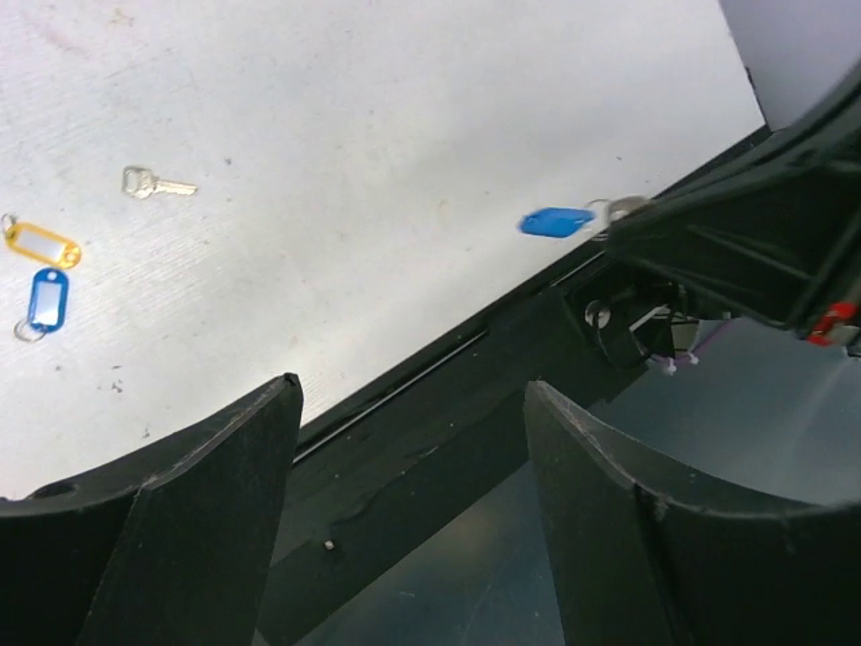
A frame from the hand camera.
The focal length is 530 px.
Q: Viewing this photo on a small screen that starts at the top and scrolls down, which of the blue tag at [46, 315] or the silver key at [141, 182] comes into view last?
A: the blue tag
Q: When handing tools across in bottom-to-top image order, which of the silver key at [141, 182] or the blue tag at [46, 315] passes over first?
A: the blue tag
